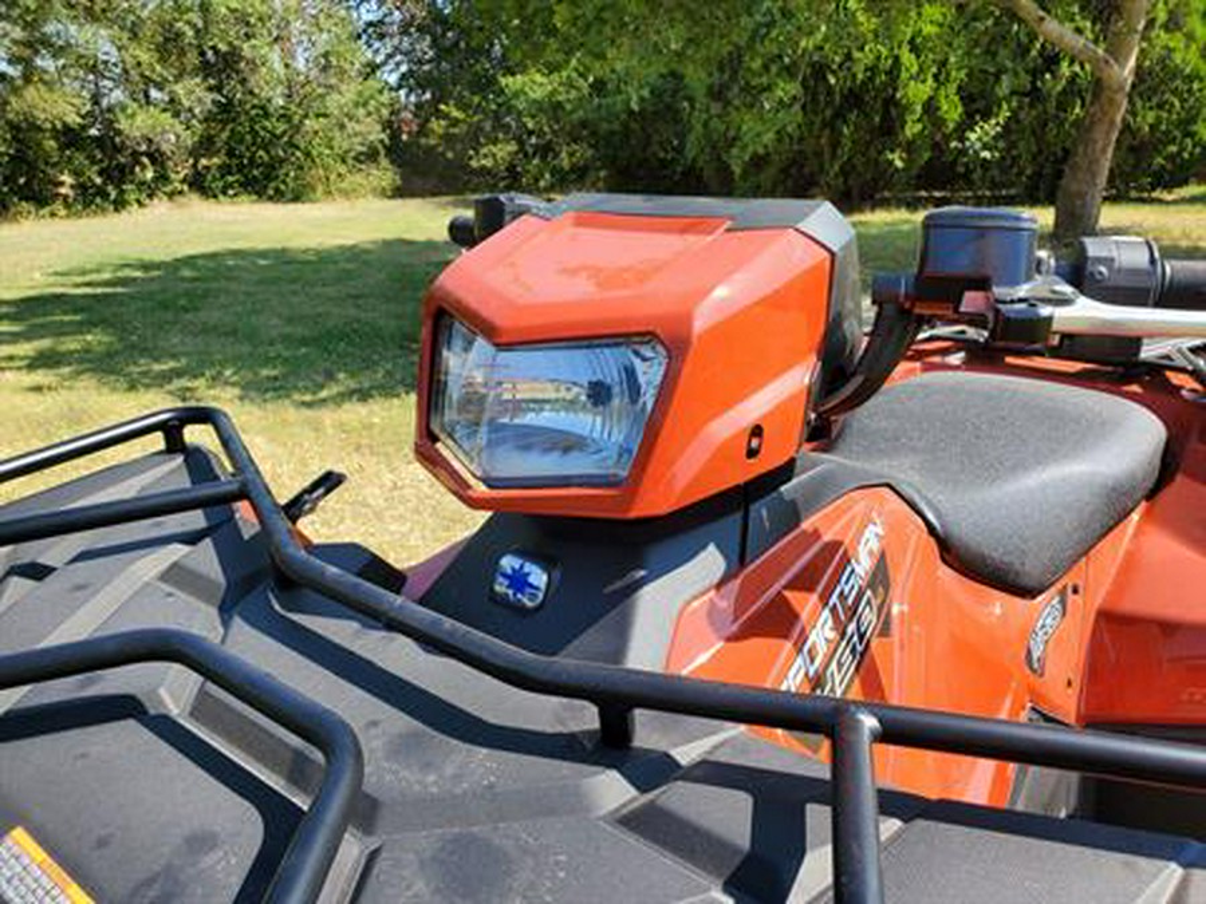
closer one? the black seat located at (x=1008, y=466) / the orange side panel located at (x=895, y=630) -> the orange side panel
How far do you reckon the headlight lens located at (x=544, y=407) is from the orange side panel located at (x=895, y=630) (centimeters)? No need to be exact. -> 34 centimeters
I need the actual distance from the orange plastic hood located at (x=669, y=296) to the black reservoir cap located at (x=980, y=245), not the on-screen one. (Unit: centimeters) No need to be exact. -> 23 centimeters
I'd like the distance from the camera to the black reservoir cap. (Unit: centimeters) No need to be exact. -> 121 centimeters
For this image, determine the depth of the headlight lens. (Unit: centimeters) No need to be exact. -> 121 centimeters
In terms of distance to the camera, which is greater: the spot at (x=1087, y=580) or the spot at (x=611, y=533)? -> the spot at (x=1087, y=580)
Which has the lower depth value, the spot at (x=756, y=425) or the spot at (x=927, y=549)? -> the spot at (x=756, y=425)
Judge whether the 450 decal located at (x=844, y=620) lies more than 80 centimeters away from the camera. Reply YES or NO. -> YES
